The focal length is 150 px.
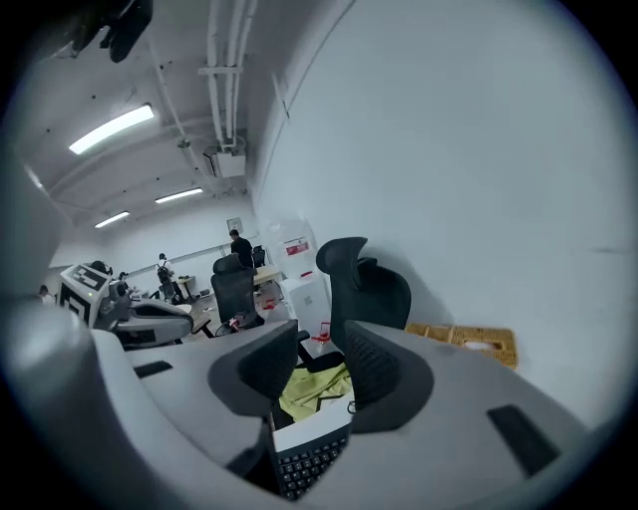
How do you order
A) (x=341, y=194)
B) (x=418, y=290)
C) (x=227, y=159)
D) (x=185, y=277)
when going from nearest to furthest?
1. (x=418, y=290)
2. (x=341, y=194)
3. (x=227, y=159)
4. (x=185, y=277)

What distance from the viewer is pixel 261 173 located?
2.256 m

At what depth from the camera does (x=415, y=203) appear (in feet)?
1.375

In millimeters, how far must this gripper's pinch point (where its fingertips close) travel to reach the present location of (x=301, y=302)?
1048

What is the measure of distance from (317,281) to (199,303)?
481.8 centimetres

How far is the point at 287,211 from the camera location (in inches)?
60.59

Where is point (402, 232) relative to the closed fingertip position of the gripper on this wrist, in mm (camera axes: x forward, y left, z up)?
(386, -297, 121)

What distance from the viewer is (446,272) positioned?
38.1cm

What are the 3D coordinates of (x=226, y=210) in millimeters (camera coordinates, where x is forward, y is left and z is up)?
(4577, 3197, 1412)

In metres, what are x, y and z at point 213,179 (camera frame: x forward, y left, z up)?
(3.409, 2.931, 1.990)

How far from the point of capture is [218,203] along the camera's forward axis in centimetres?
443.1

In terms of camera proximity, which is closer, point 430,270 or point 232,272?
point 430,270

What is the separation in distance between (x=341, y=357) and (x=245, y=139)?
3.879 metres

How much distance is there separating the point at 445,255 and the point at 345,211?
1.597 ft

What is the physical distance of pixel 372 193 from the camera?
55.9 cm

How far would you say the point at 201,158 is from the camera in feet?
7.669

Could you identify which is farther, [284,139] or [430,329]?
[284,139]

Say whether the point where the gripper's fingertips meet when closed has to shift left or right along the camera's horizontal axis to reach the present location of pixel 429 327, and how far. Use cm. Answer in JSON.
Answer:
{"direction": "right", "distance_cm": 34.8}

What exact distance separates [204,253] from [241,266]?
4341mm

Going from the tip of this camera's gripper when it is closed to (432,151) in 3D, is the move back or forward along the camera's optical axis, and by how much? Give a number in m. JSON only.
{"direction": "forward", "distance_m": 0.210}

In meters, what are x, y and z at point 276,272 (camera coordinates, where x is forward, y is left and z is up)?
(2.184, 0.651, -0.307)

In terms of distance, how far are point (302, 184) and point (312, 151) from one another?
0.284 metres

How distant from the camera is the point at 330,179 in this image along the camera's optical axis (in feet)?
2.510

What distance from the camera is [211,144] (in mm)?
2206

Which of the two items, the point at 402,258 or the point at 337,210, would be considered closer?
the point at 402,258

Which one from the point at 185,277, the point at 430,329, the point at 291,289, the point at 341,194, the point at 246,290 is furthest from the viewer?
the point at 185,277

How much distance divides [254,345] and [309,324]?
1.167m
